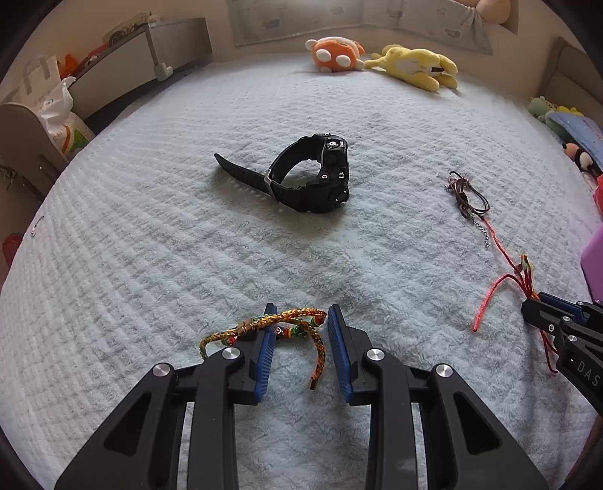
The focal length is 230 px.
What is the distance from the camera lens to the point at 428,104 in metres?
0.31

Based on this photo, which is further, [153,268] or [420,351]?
[153,268]

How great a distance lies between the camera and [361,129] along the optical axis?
0.24 metres

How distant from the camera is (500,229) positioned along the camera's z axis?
15.3cm

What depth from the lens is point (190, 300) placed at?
138mm

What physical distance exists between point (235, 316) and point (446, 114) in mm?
432

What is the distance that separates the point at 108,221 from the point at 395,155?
32.2 cm

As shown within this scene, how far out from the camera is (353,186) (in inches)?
7.43

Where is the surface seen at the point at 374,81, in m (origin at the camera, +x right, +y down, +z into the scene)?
(0.156, -0.366, 0.377)

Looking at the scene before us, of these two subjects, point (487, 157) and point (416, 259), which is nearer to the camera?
point (416, 259)

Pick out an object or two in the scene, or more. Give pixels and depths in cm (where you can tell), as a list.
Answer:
- yellow braided bracelet [285,316]
- orange plush [334,54]: 38.9 cm
- yellow plush [414,68]: 35.1 cm
- white bag [63,117]
- black wristwatch [316,173]

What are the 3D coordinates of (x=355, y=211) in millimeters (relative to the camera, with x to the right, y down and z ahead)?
(41, -31, 171)

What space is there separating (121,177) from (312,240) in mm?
287

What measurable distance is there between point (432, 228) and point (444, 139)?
0.18 metres

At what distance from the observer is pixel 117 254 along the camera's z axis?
0.538ft

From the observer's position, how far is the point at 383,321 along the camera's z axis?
12.1cm

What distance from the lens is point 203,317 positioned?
0.431 feet
